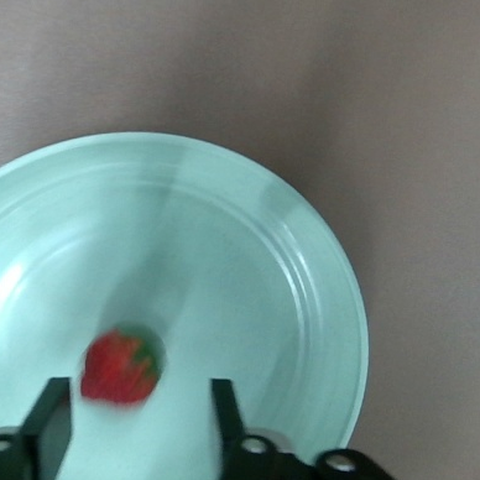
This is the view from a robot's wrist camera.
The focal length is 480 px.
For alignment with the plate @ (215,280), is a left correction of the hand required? No
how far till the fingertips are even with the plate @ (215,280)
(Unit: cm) About 4.7 cm.
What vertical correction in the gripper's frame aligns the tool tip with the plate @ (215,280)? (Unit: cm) Up 3.4 cm.
